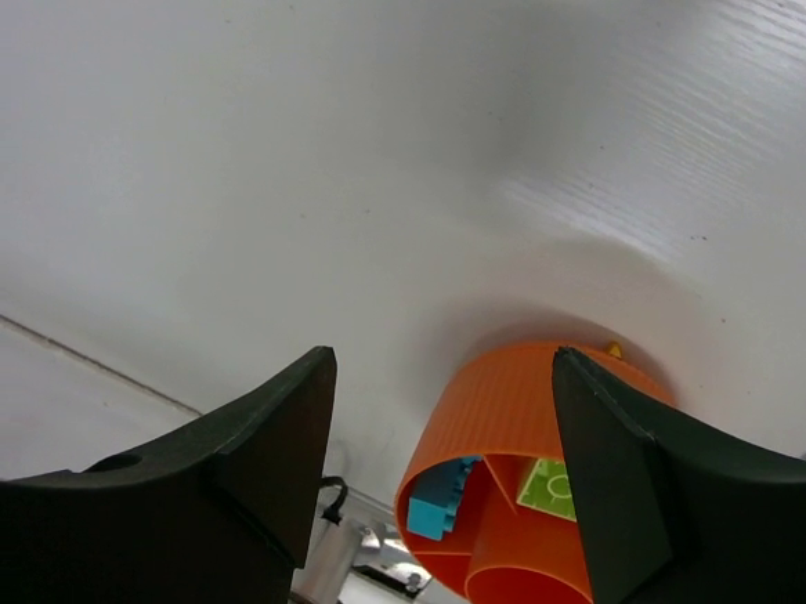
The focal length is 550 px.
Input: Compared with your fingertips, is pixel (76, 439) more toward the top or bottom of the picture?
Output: bottom
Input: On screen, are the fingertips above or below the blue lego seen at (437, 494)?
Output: above
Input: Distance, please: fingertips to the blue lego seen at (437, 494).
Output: approx. 154 mm
